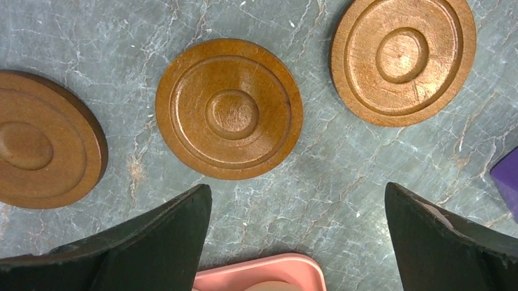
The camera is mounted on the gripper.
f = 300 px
Question: How far in front of the end effector tip, along its axis, is the pink tray at [279, 272] in millimetres? Reply in plain English.
Answer: Estimated 18 mm.

Question: Does aligning the hand with the pink tray at [279, 272] involve moving right?
Answer: No

